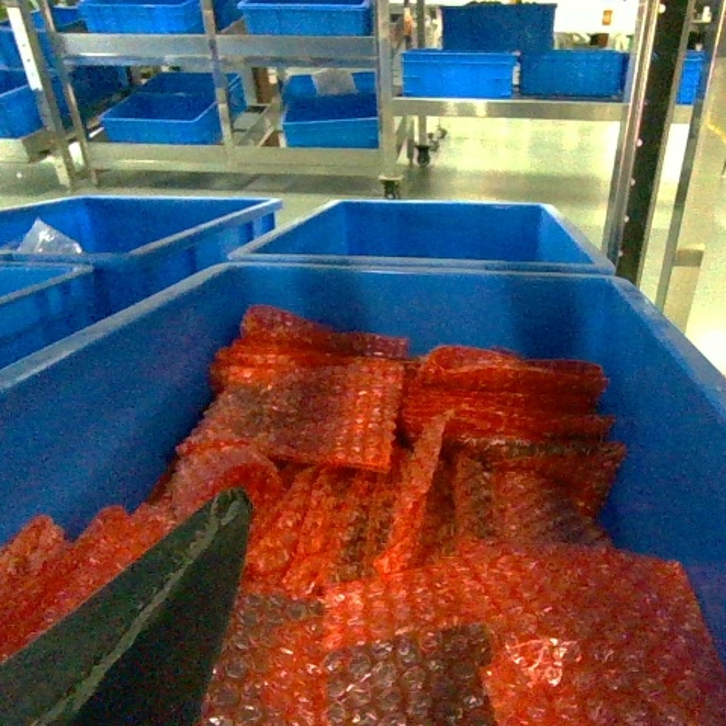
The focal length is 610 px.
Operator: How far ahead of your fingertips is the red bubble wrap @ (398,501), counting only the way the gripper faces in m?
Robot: 0.179 meters.
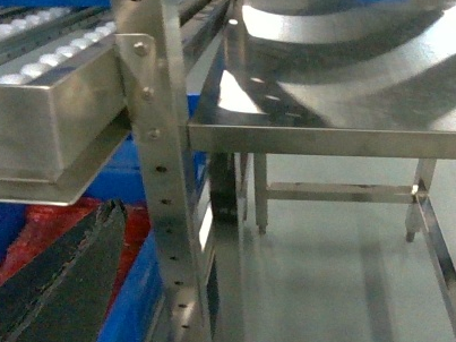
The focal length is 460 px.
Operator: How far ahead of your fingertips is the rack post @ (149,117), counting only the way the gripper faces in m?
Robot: 0.330 meters.
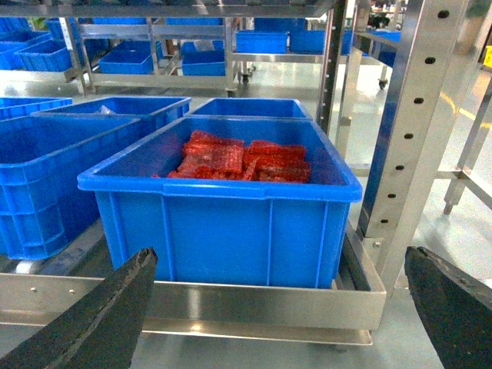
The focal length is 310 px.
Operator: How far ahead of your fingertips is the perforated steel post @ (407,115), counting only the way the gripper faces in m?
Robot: 0.345 meters.
